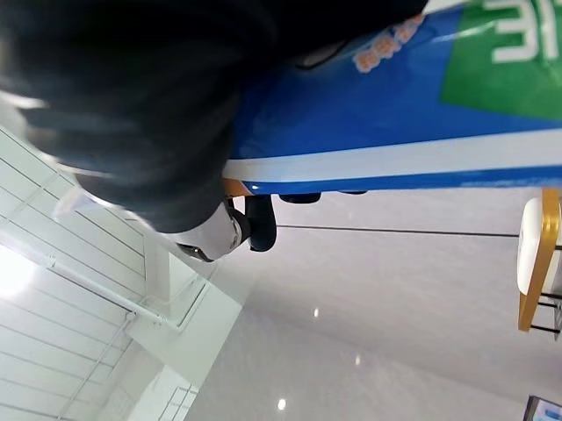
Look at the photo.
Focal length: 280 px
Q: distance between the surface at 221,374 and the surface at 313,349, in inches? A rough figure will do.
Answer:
25 inches
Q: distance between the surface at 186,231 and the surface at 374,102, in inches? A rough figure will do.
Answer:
3 inches
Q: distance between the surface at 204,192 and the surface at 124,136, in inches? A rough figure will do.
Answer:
1 inch
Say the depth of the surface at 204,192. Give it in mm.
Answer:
83 millimeters
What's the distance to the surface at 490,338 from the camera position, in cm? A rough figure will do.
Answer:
78 centimeters
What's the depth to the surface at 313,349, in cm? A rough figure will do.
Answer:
164 centimeters
